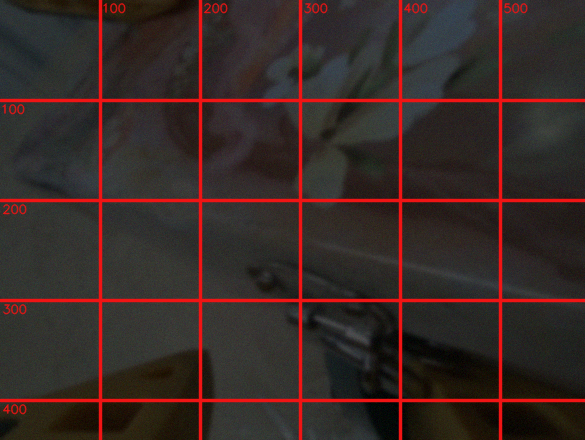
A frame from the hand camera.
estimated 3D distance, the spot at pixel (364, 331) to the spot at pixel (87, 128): 87 millimeters
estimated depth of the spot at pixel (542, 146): 40 millimeters
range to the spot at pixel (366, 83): 60 millimeters
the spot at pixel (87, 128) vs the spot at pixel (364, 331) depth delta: 50 millimeters
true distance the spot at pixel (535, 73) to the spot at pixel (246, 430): 136 millimeters
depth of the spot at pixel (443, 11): 59 millimeters
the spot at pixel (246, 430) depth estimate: 147 millimeters
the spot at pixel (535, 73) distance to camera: 45 millimeters
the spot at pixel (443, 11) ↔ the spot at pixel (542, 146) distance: 28 millimeters
